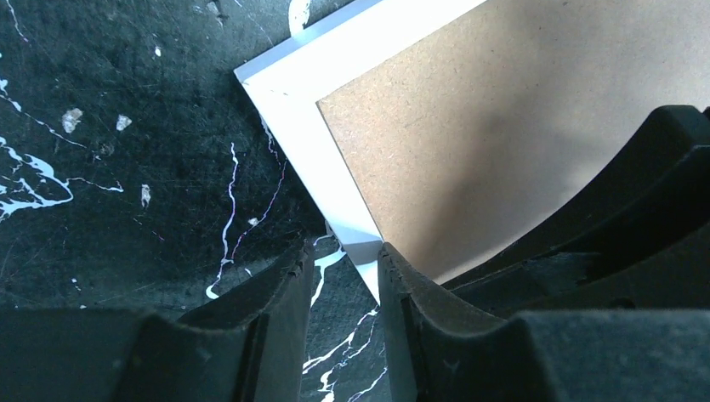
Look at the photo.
> For the point at [201, 134] and the point at [690, 64], whose distance to the camera is larger?
A. the point at [690, 64]
B. the point at [201, 134]
A.
> How far off is the point at [615, 172] from whoever took this picture?
A. 0.055 meters
B. 0.012 meters
C. 0.121 meters
D. 0.025 meters
C.
> Tell me how far into the scene the point at [493, 71] sits, measured from the camera.
A. 0.140 meters
B. 0.573 meters
C. 0.224 meters
D. 0.358 meters
A.
> Would you say the point at [269, 297] is behind the point at [502, 122], depth-wise, from the camera's view?
A. Yes
B. No
B.
> Depth reading at the point at [176, 50]?
A. 0.058 meters
B. 0.098 meters
B.
> Find the distance between the point at [615, 172] and the point at [502, 122].
A. 0.098 meters
B. 0.047 meters
B.
